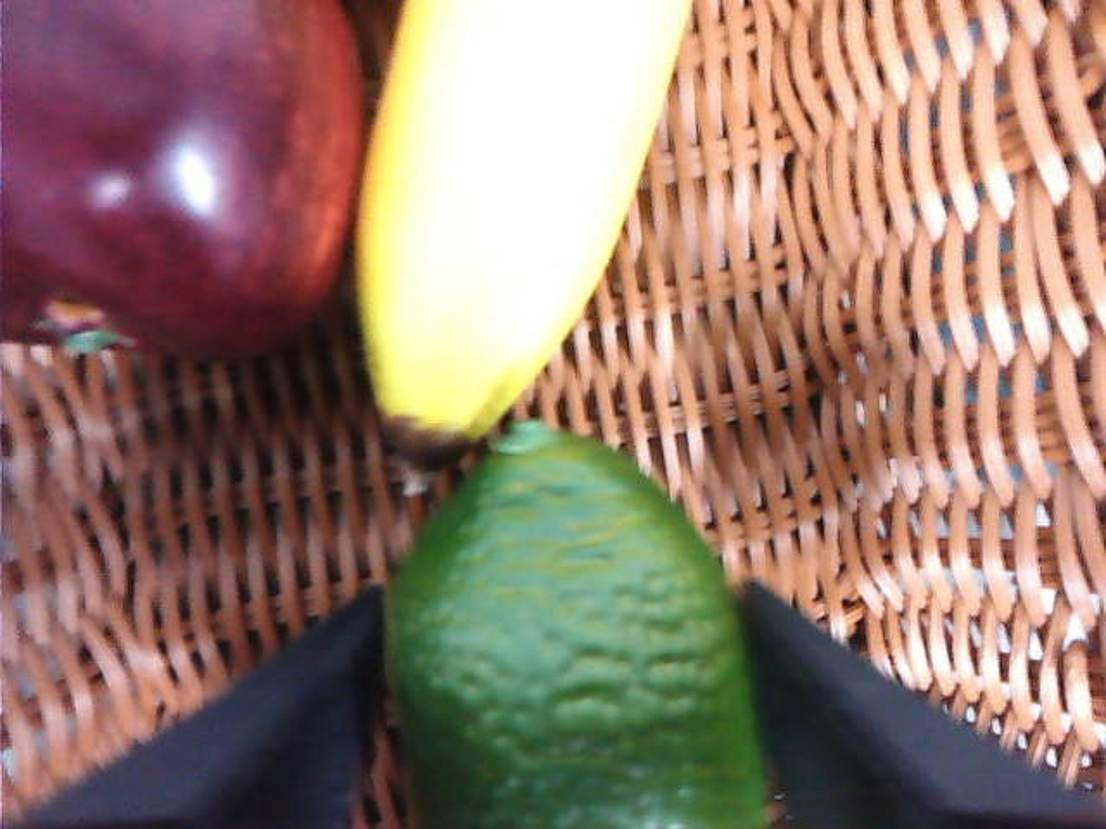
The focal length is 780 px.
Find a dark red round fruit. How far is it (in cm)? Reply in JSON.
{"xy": [175, 164], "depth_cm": 9.1}
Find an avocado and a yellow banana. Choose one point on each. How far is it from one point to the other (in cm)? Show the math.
Avocado: pixel (571, 641), depth: about 8.9 cm
Yellow banana: pixel (503, 192), depth: about 10.3 cm
Difference in the image plane: about 5.6 cm
Depth difference = 10.3 - 8.9 = 1.4 cm
Total distance = sqrt(difference in the image plane^2 + depth difference^2) = sqrt(5.6^2 + 1.4^2) = 5.8 cm
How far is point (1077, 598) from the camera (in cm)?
11.5
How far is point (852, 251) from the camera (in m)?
0.140
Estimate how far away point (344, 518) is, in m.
0.148
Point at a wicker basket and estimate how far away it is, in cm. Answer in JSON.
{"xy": [864, 346], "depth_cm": 14.0}
